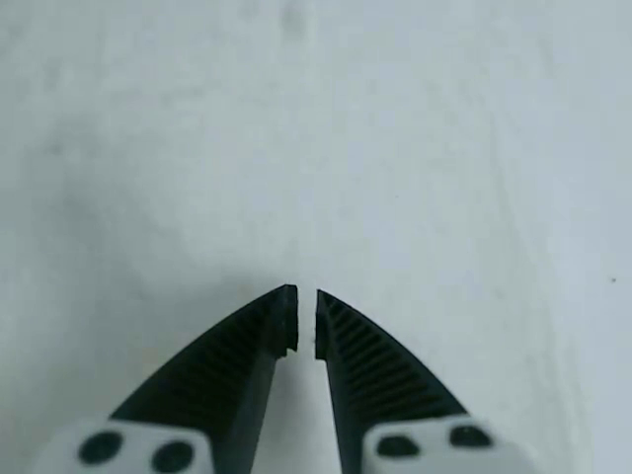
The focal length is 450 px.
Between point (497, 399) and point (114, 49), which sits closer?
point (497, 399)

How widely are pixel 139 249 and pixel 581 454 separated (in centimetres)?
15.5

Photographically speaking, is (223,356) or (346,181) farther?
(346,181)

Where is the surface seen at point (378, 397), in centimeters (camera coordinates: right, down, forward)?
(1.3, 3.4, 9.0)

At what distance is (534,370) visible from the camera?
0.454 feet

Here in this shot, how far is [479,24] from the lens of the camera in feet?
0.506

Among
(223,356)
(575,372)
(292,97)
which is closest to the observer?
(223,356)

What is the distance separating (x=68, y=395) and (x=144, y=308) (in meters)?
0.037

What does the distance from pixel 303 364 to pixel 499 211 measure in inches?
3.20

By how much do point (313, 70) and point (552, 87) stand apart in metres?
0.081

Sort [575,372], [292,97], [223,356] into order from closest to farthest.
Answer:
[223,356]
[575,372]
[292,97]

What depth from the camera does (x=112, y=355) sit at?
151mm

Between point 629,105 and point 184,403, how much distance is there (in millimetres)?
160

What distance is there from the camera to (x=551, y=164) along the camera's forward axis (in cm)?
14.7

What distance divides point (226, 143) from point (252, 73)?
1.08 inches

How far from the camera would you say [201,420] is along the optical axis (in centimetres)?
8.3

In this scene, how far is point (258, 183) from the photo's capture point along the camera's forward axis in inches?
6.17

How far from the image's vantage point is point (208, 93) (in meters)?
0.163

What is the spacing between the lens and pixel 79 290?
154 mm

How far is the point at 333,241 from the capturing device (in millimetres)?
151

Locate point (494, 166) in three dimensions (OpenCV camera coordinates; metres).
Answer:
(0.060, -0.021, 0.149)

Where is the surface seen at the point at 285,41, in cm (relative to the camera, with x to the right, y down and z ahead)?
(-0.9, -6.8, 16.2)

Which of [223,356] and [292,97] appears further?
[292,97]
